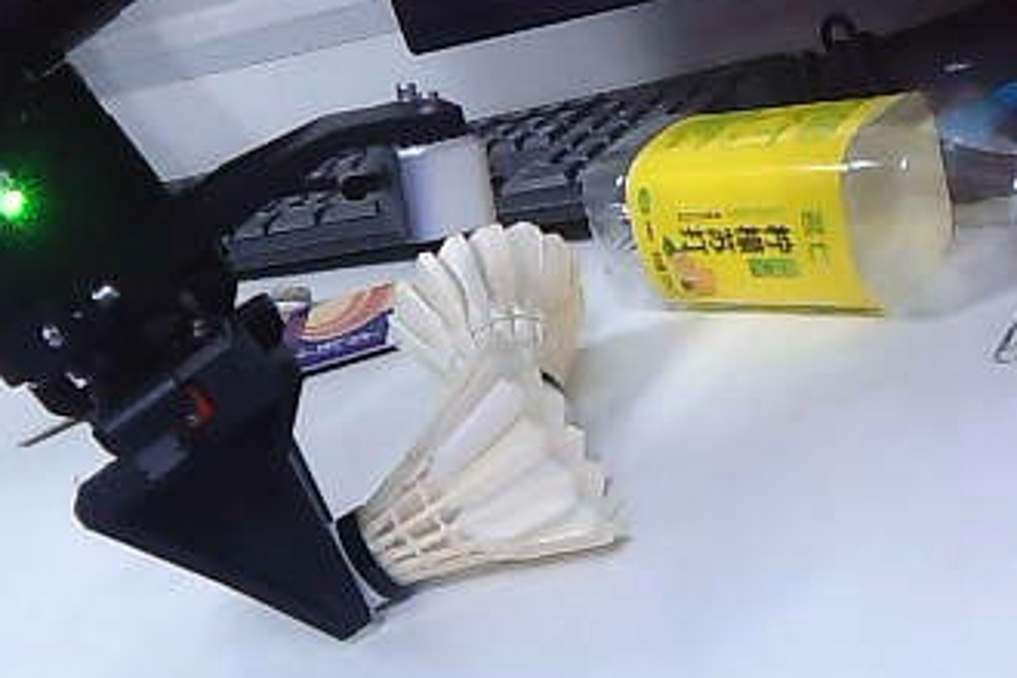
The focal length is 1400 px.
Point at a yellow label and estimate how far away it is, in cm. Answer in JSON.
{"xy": [735, 195], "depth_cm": 43.4}
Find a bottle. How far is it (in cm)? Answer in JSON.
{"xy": [830, 204], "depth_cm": 41.1}
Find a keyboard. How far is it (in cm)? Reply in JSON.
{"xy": [346, 217], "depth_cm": 64.4}
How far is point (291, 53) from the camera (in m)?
0.800
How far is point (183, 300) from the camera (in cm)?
32.6
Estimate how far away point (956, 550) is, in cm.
32.1
